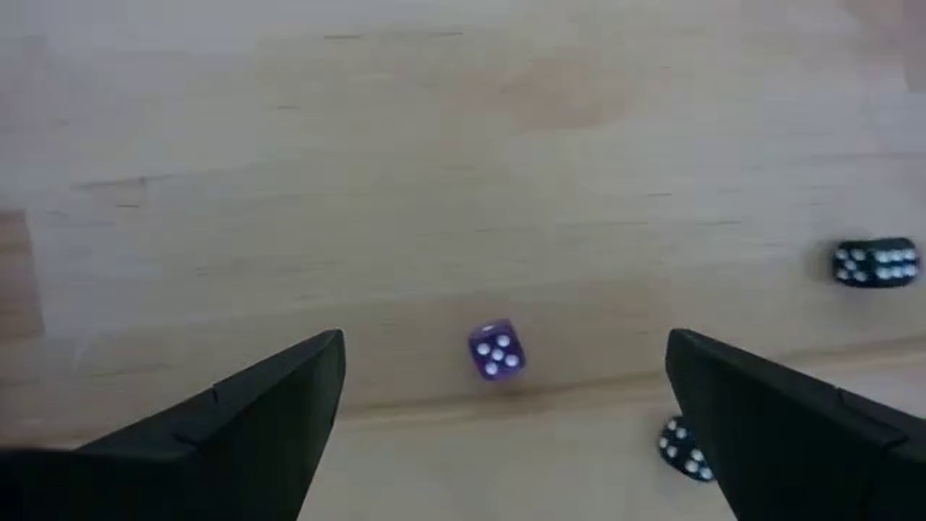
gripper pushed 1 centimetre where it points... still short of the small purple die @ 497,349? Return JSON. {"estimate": true}
